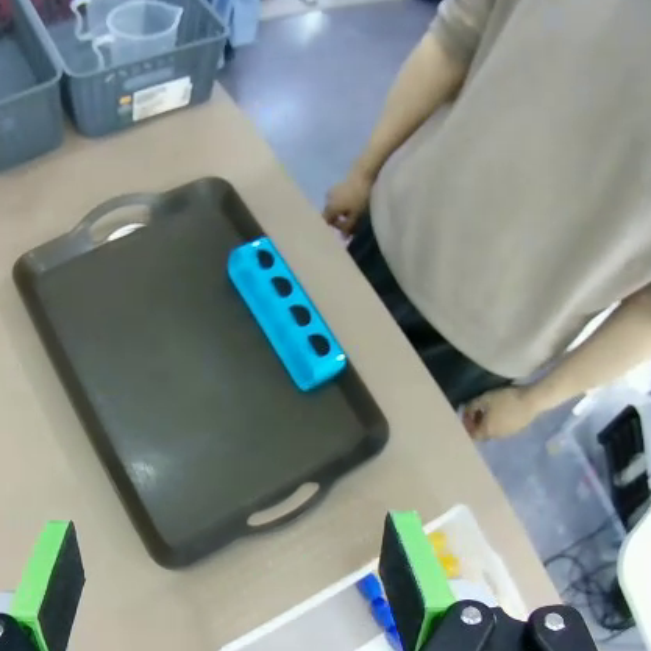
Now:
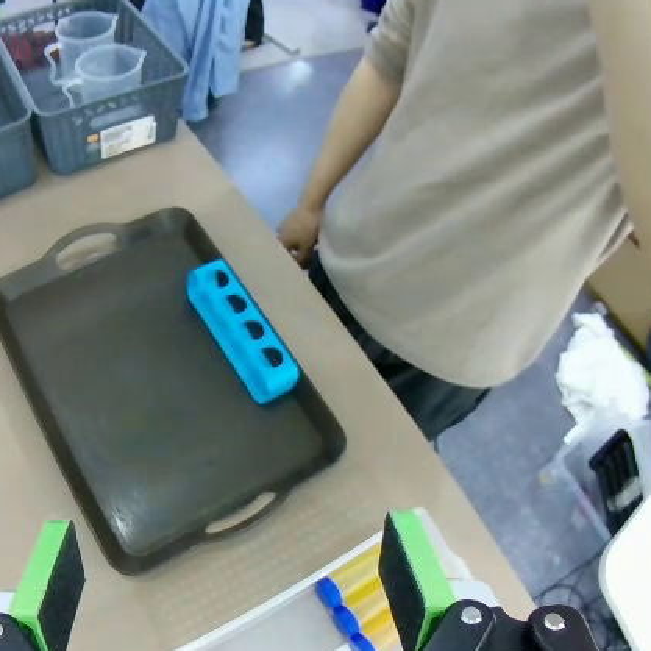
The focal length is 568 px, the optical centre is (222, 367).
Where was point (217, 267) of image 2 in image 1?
[261, 246]
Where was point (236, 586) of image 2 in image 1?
[278, 578]
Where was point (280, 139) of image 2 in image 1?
[297, 92]
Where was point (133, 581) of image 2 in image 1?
[175, 574]
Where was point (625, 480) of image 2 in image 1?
[631, 455]
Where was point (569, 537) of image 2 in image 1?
[573, 508]
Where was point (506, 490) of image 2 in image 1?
[515, 460]
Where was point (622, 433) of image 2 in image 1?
[631, 409]
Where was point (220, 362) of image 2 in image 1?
[263, 346]
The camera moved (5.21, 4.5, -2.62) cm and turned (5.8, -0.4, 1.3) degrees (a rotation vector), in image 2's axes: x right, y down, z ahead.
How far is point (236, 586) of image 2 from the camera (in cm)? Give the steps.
In image 1: (278, 578)
Lens distortion: too large to triangulate
Depth ≈ 55.3 cm
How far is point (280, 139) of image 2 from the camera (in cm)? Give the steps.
In image 1: (297, 92)
Lens distortion: too large to triangulate
Depth ≈ 212.4 cm
